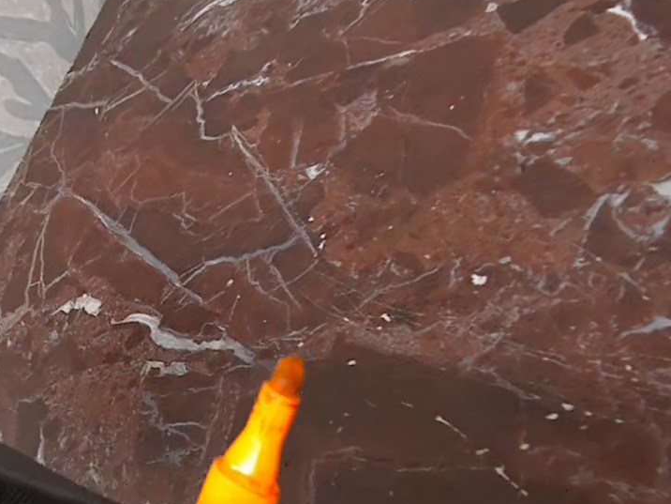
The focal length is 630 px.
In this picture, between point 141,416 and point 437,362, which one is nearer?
point 437,362

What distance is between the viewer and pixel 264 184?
0.413 metres

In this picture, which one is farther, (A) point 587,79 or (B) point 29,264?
(B) point 29,264

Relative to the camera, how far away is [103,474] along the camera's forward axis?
35.0 cm

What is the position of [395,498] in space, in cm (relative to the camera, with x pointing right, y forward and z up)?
(2.1, 28.0, -9.7)

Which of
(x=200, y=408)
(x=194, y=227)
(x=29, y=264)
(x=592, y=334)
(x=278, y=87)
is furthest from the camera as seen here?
(x=29, y=264)

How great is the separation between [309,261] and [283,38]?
19.2cm

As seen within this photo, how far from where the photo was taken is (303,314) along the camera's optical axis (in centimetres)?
34.9

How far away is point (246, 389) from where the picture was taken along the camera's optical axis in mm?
339

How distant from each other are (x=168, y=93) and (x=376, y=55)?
188 mm

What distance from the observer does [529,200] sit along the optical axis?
0.329 metres

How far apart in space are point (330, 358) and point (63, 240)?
0.928 feet

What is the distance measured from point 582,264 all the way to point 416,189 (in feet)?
0.284

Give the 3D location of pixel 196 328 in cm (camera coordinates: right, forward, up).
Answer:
(-8.4, 37.6, -4.4)

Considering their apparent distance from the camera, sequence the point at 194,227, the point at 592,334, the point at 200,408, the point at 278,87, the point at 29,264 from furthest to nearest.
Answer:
the point at 29,264 > the point at 278,87 > the point at 194,227 > the point at 200,408 > the point at 592,334

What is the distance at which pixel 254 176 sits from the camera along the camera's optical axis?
1.385ft

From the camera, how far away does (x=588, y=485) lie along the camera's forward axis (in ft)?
0.849

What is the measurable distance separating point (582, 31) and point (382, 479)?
223 millimetres

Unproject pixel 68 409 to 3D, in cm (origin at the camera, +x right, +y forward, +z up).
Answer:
(-17.5, 38.8, -9.9)

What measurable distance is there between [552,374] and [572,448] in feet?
0.092

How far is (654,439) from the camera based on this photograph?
0.260 m

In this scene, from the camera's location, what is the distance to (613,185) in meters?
0.316

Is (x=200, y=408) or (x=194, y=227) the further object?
(x=194, y=227)
